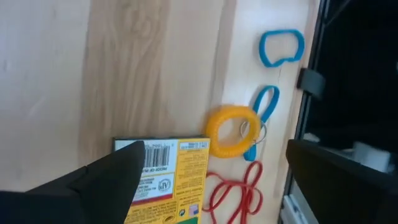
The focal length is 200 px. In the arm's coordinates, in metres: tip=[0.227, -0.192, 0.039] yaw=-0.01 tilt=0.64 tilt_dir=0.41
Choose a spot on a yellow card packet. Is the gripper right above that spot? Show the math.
Yellow card packet: at (166, 180)
Going straight down, the gripper lands at: (182, 135)
Gap right in the picture ≈ -0.013 m
Gap up in the picture ≈ -0.030 m
Picture right, in the arm's axes = (cos(yaw), sin(yaw)) = (cos(-0.01), sin(-0.01)) = (1.000, -0.010)
Picture up, in the arm's axes = (-sin(yaw), cos(yaw)) = (0.010, 1.000)
Move = gap right × picture right + gap up × picture up = -0.013 × (1.000, -0.010) + (-0.030) × (0.010, 1.000) = (-0.013, -0.030) m
Goal = tip + move = (0.227, -0.192) + (-0.013, -0.030) = (0.214, -0.222) m
Distance to move = √((-0.013)² + (-0.030)²) = 0.033 m
Lined up (within 0.02 m)? 0.033 ≥ 0.02, so no
